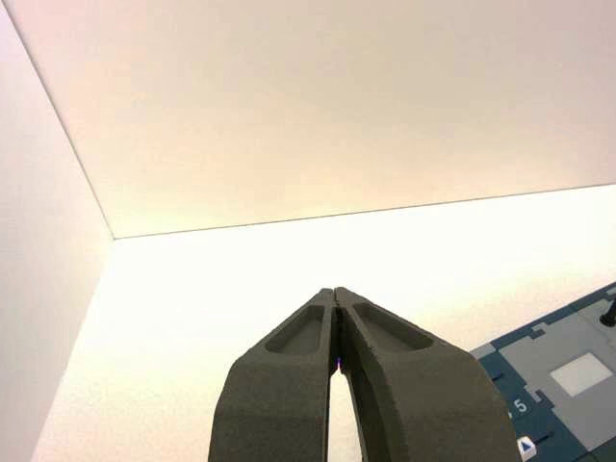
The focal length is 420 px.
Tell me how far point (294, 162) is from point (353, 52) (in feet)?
0.57

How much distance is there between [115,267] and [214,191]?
188mm

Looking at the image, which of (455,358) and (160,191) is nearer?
(455,358)

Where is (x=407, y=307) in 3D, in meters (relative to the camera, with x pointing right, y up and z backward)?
(0.128, -0.099, -0.535)

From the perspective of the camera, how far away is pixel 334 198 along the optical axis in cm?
66.7

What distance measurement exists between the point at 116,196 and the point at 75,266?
0.426ft

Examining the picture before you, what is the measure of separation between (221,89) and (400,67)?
235 millimetres

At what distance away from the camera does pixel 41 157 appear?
1.660 feet

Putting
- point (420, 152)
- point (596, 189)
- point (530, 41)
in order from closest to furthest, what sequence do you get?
1. point (530, 41)
2. point (420, 152)
3. point (596, 189)

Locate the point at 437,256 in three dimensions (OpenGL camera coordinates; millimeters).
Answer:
(186, -37, -600)

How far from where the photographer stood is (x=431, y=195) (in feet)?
2.22

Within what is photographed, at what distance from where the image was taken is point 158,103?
54.9 cm

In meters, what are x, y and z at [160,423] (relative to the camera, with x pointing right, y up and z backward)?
(-0.159, -0.208, -0.444)

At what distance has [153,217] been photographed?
0.67m

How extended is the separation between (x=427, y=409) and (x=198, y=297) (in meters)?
0.53

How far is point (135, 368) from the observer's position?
0.50m

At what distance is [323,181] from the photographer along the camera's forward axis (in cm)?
64.5

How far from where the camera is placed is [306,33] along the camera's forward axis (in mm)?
509

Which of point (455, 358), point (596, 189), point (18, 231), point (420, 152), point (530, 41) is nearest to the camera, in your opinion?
point (455, 358)

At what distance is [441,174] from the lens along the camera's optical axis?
65.4 cm

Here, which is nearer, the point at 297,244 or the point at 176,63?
the point at 176,63

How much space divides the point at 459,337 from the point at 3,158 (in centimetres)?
54.4

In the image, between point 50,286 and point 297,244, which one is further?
point 297,244
